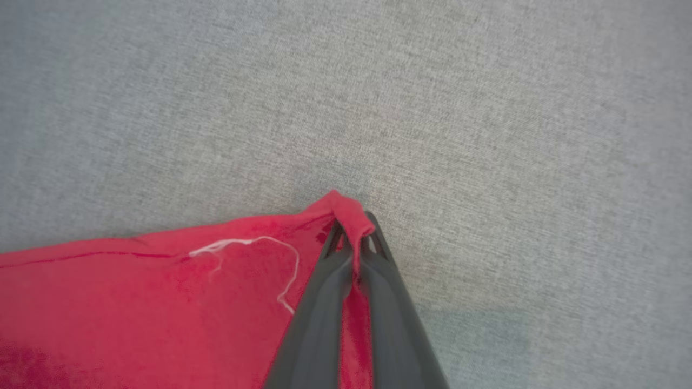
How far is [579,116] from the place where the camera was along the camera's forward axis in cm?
11.5

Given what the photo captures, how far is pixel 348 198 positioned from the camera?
0.357 ft

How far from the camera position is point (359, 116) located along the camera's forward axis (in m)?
0.112

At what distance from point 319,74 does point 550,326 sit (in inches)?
5.87

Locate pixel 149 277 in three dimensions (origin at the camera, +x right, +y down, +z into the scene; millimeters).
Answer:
(-83, 36, 112)

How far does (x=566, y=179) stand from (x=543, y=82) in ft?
0.144

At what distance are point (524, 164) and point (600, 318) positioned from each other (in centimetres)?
7.8

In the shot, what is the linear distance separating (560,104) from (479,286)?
0.289ft

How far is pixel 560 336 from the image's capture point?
114mm

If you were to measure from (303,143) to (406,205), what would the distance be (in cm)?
5.1

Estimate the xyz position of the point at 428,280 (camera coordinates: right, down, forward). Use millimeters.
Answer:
(36, 37, 114)

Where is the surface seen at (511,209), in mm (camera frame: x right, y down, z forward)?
(72, 7, 114)

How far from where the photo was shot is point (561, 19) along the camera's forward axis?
0.380 feet

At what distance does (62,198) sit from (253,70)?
0.104m

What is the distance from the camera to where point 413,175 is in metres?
0.113

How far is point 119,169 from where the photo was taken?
0.114 m

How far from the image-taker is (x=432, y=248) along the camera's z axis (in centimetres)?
11.4

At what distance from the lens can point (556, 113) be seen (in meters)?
0.114
